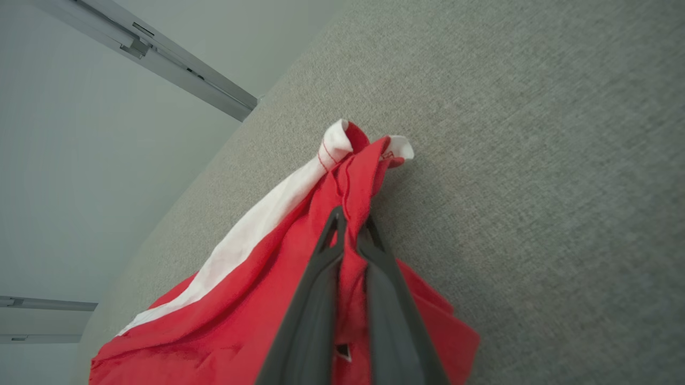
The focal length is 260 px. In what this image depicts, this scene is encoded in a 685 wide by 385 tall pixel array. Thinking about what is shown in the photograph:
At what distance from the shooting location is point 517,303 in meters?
0.10

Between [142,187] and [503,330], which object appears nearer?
[503,330]

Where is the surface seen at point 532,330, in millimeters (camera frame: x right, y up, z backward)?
(68, -50, -92)

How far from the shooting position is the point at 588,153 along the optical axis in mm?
99

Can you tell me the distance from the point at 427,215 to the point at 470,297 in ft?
0.13

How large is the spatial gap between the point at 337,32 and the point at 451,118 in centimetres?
16.1

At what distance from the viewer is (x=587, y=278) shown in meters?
0.09

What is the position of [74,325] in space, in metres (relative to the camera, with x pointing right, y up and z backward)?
(-0.880, -0.444, -0.819)

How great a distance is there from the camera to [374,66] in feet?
0.63

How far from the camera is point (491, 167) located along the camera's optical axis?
0.12 metres

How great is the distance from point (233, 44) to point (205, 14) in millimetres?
66

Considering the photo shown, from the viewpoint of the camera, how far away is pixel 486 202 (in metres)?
0.12

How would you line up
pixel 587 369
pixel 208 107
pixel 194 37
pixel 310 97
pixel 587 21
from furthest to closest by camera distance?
pixel 208 107
pixel 194 37
pixel 310 97
pixel 587 21
pixel 587 369

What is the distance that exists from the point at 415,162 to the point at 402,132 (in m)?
0.02

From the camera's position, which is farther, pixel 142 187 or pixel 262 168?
pixel 142 187

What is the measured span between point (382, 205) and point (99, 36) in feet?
1.90

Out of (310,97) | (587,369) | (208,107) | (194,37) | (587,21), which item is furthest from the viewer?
(208,107)

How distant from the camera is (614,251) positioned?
0.09m

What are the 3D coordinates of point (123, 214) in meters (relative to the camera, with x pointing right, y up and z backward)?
(-0.574, -0.063, -0.679)

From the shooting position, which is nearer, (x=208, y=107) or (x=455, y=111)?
(x=455, y=111)

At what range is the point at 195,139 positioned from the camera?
2.015 ft

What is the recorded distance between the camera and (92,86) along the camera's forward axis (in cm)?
46.8

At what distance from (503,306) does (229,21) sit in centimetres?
58.6
